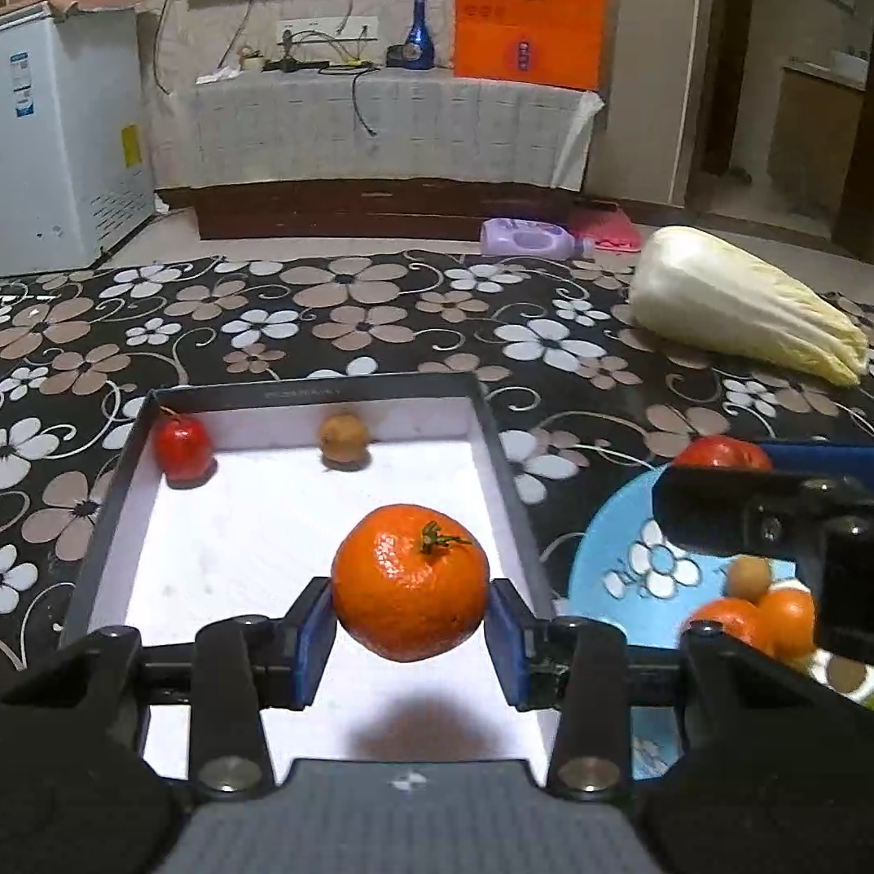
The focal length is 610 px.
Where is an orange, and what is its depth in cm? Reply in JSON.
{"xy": [410, 582], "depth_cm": 13.4}
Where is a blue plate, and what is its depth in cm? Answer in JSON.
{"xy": [617, 576], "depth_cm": 24.5}
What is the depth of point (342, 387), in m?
0.311
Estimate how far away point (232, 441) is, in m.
0.320
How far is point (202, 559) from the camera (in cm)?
26.7
